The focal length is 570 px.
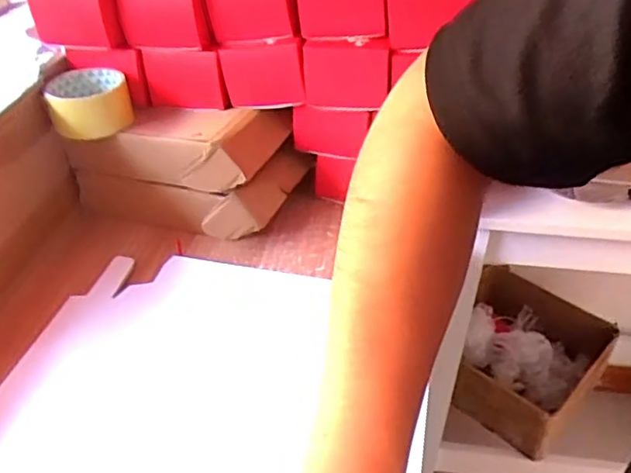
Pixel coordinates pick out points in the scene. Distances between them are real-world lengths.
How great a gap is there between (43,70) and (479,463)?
3.303 ft

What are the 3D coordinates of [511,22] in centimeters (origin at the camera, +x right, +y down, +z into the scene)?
(8.4, -9.2, 24.4)

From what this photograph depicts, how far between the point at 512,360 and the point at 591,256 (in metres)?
0.460

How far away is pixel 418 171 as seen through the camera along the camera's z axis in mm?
286

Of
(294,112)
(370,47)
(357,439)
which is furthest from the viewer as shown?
(294,112)

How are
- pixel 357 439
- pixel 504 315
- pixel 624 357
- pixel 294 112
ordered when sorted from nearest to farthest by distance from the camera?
pixel 357 439 → pixel 294 112 → pixel 504 315 → pixel 624 357

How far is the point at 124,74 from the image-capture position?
61.0 centimetres

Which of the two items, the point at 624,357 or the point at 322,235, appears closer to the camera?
the point at 322,235

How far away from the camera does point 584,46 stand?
0.747 ft

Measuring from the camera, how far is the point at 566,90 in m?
0.240

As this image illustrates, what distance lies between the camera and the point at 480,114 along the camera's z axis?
0.265 meters

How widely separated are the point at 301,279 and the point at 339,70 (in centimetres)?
22.3

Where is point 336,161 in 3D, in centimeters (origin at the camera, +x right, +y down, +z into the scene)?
(2.5, -9.0, 68.3)

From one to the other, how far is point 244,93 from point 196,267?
201mm

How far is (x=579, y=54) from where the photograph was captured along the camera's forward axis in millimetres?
230

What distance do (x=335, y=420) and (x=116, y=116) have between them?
1.402ft

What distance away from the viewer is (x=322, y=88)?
0.616 m

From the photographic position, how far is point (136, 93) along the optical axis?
0.623 metres

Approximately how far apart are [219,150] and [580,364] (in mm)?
951

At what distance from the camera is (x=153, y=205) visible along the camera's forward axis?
25.69 inches

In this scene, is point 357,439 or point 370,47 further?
point 370,47

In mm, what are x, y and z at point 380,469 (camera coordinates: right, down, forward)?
(32, 117, 286)

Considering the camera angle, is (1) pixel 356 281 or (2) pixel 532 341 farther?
(2) pixel 532 341
